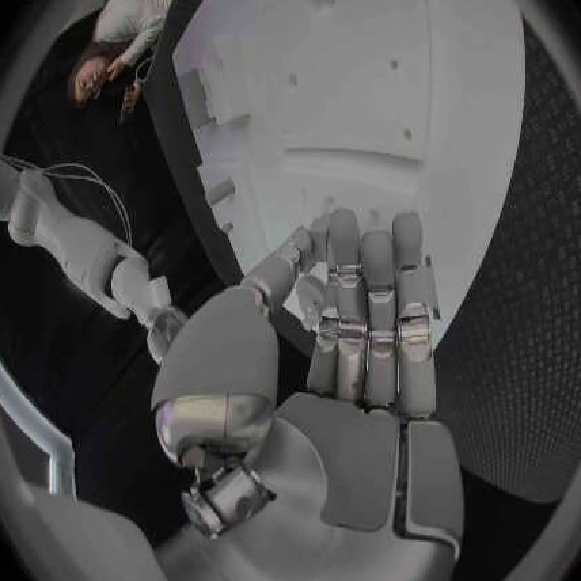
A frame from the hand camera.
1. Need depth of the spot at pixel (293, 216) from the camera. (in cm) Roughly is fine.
18 cm.
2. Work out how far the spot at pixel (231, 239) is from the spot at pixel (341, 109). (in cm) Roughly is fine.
31 cm.
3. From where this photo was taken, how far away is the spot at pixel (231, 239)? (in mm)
358 mm.
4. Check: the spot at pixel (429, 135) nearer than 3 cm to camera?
No.
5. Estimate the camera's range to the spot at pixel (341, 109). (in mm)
88 mm.
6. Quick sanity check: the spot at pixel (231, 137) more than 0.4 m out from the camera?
No.
